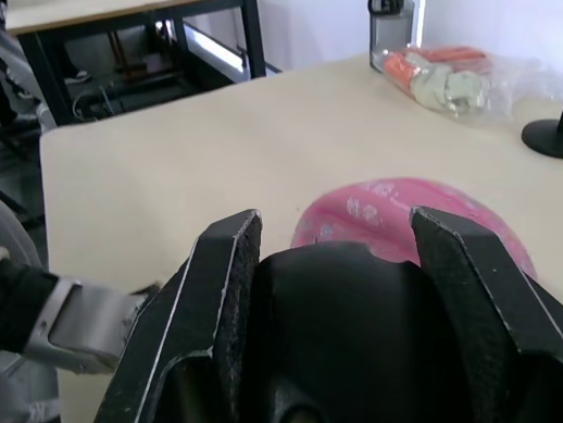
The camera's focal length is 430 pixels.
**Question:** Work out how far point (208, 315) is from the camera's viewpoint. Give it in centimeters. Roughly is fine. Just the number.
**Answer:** 6

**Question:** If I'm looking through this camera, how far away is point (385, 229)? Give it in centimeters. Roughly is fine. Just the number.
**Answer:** 29

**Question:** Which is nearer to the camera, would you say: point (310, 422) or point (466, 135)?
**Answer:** point (310, 422)

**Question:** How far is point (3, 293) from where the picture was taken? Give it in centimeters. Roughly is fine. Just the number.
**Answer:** 29

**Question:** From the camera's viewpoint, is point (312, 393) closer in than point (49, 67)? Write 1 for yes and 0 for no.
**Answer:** 1

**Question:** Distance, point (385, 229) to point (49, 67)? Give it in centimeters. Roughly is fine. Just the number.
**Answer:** 129

